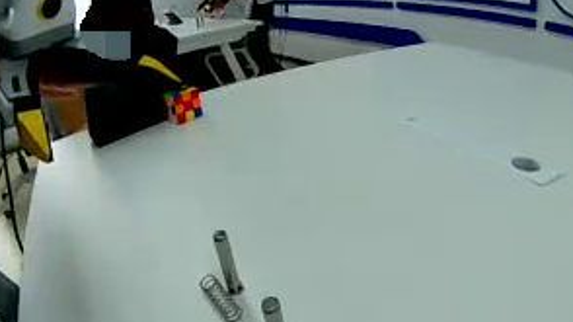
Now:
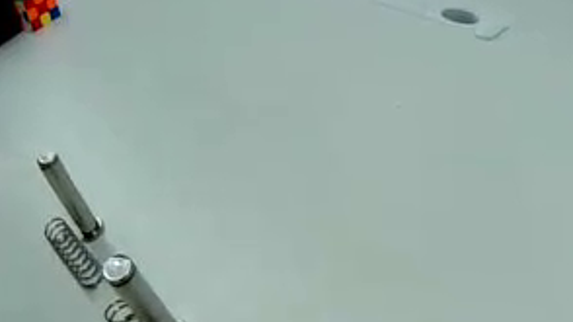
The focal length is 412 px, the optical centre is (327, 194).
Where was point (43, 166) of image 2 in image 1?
[216, 239]
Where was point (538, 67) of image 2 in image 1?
out of view
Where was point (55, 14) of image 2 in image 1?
[198, 113]
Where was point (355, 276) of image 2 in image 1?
out of view
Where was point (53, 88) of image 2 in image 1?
[202, 180]
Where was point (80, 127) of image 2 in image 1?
[227, 217]
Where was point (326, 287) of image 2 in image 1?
out of view
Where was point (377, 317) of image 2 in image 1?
out of view
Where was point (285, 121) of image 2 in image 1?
[379, 239]
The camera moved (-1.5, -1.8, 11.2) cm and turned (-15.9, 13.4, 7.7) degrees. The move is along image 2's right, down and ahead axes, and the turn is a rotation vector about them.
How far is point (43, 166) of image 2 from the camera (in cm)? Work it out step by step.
Same point in image 1: (216, 239)
Lens distortion: too large to triangulate
Depth ~ 16.5 cm
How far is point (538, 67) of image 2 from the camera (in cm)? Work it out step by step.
Same point in image 1: out of view, so can't triangulate
Depth ~ 31.6 cm
